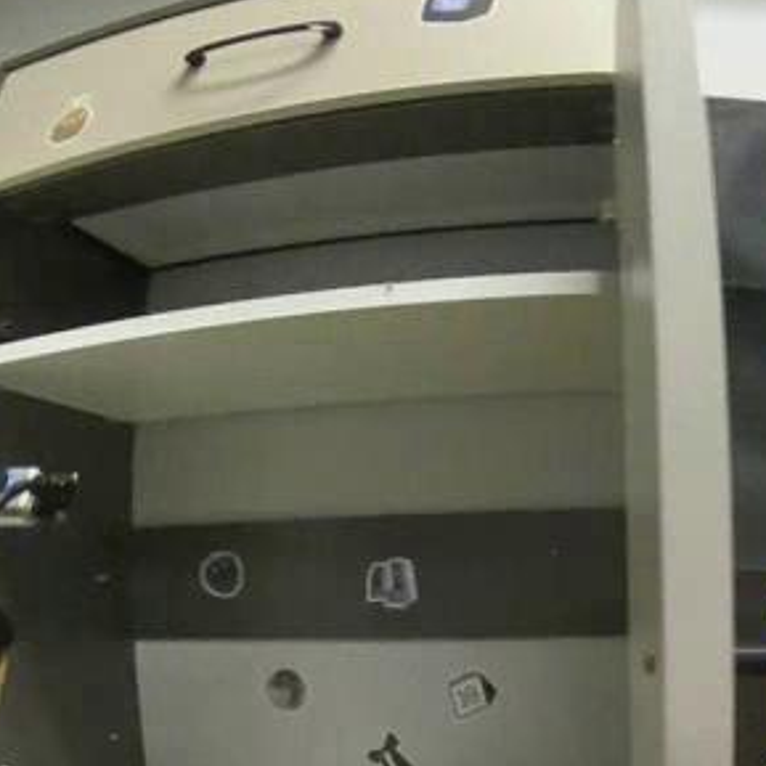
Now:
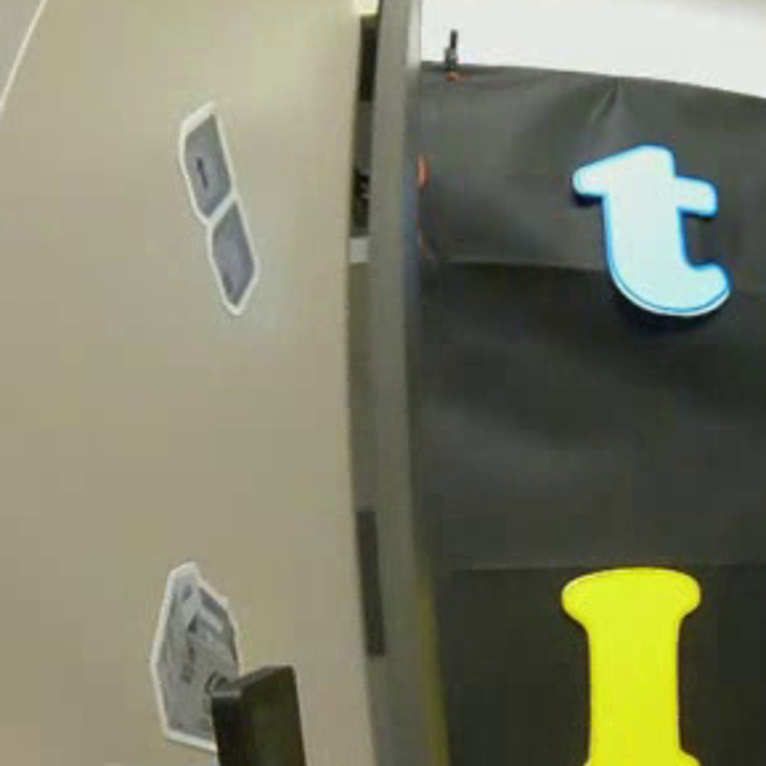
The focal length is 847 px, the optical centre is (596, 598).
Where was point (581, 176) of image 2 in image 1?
out of view
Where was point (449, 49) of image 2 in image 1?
hidden
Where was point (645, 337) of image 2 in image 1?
out of view
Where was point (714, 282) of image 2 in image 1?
out of view
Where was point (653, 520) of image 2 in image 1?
out of view
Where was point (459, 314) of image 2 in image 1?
hidden
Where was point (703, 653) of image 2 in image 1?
out of view
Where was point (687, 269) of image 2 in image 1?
out of view
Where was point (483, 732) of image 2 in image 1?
hidden
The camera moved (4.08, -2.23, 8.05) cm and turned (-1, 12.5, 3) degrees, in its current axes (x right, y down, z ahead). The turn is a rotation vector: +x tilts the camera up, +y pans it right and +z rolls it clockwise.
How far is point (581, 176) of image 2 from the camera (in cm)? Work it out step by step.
In image 1: out of view, so can't triangulate
Depth ≈ 101.3 cm
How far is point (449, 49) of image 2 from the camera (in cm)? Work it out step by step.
In image 1: hidden, so can't triangulate
Depth ≈ 95.8 cm
